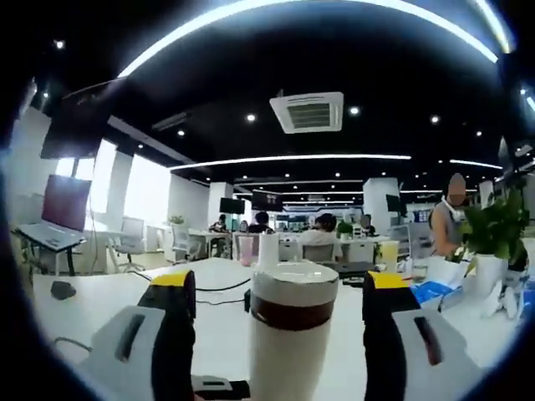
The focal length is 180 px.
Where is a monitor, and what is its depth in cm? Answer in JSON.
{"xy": [232, 206], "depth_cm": 389.5}
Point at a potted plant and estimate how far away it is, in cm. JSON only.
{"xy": [344, 229], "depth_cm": 295.1}
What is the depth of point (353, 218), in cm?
476.0
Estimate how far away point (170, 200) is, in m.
4.505
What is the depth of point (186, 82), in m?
2.018
